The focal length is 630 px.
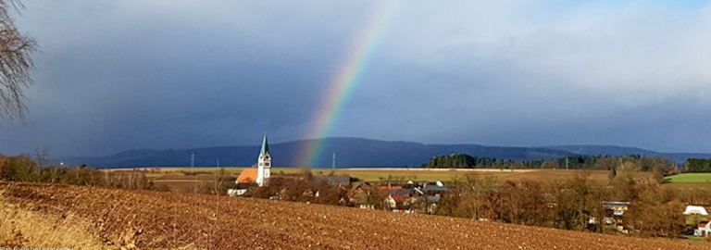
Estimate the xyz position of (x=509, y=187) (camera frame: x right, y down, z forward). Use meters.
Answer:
(13.90, 5.64, 56.97)

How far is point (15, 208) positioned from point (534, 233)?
18.5 metres

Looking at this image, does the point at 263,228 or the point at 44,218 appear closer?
the point at 44,218

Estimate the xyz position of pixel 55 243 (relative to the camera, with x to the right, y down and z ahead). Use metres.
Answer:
(-4.15, 1.64, 8.73)

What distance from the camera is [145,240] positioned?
11.0m

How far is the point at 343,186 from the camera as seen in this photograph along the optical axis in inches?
2746

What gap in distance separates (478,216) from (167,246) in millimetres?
40233

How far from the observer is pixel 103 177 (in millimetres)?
44406

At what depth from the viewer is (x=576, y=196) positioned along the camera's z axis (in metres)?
53.9

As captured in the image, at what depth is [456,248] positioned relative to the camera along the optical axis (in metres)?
16.8

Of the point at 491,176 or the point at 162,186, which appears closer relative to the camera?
the point at 162,186

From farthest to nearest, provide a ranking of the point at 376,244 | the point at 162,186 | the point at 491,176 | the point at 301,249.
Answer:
the point at 491,176, the point at 162,186, the point at 376,244, the point at 301,249

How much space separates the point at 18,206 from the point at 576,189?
50.1m

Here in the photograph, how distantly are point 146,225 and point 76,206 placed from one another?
9.04 ft

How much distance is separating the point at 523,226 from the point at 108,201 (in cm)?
1783

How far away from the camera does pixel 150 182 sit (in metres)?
51.3

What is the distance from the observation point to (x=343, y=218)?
21781mm

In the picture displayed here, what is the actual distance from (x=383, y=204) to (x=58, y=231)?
1999 inches

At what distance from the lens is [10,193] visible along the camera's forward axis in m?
16.6

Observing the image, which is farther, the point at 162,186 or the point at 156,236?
the point at 162,186

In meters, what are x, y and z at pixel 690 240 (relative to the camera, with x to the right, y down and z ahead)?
(25.39, 8.75, 47.94)

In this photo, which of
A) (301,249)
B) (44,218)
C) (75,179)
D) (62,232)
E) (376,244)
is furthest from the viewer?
(75,179)

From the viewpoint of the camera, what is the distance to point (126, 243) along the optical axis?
945 cm
